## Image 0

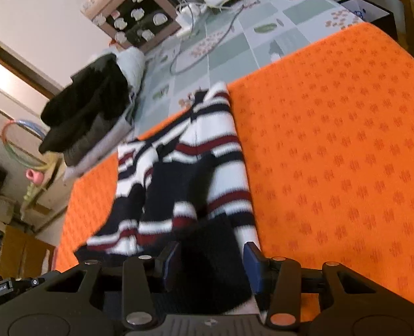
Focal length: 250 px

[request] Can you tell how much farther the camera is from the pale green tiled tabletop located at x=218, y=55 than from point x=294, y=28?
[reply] 4.2 inches.
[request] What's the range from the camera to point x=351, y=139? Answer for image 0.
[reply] 8.5 inches.
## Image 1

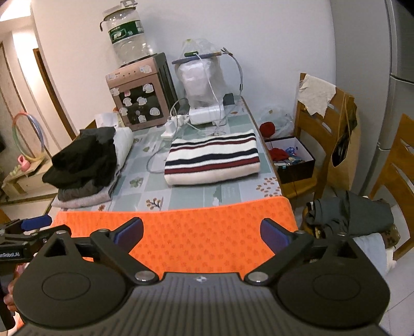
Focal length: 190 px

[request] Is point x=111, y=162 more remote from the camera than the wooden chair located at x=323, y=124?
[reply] No.
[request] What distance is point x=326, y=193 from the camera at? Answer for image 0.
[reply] 8.2 inches.
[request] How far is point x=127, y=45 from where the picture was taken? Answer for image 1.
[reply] 28.7 inches.
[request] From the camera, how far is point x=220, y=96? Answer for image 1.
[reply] 31.0 inches.
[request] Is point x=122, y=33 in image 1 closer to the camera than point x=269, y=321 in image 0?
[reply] No.
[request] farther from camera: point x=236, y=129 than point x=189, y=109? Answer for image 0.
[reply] No.
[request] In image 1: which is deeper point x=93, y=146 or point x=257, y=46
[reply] Point x=257, y=46.
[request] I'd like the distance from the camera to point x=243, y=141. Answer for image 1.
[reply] 22.6 inches.
